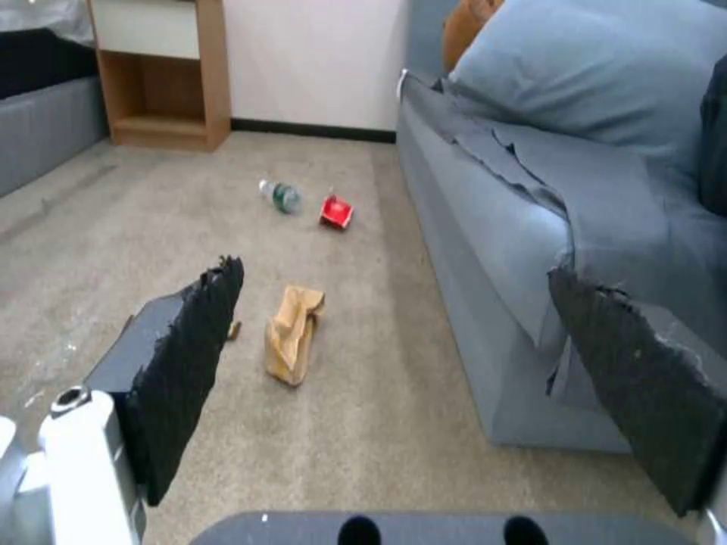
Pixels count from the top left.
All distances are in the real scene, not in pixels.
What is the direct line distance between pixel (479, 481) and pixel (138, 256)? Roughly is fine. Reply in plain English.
Straight line: 863 millimetres.
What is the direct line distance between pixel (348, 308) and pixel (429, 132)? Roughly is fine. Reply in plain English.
Straight line: 400 millimetres.
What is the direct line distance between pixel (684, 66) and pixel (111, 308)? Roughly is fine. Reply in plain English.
Straight line: 1146 millimetres.
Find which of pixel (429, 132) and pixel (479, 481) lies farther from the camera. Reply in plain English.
Pixel (429, 132) is farther.
